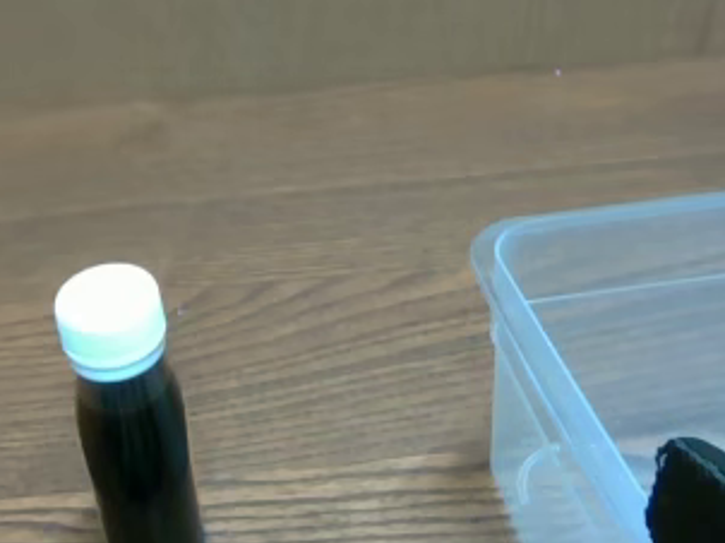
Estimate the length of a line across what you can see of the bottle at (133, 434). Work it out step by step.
Actual size ≈ 3.0 cm
Edge pixels: (81, 445), (185, 424)
Size in the image = √((185 - 81)² + (445 - 424)²) = 106 px
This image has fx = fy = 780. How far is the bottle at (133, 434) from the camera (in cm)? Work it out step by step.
Depth = focal length × actual size / size in the image = 780 × 3.0 / 106 = 22.1 cm
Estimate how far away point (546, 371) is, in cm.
20.4
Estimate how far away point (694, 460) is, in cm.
8.7
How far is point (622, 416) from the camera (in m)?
0.30
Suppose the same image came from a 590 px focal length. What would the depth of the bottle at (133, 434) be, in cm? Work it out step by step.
Depth = focal length × actual size / size in the image = 590 × 3.0 / 106 = 16.7 cm
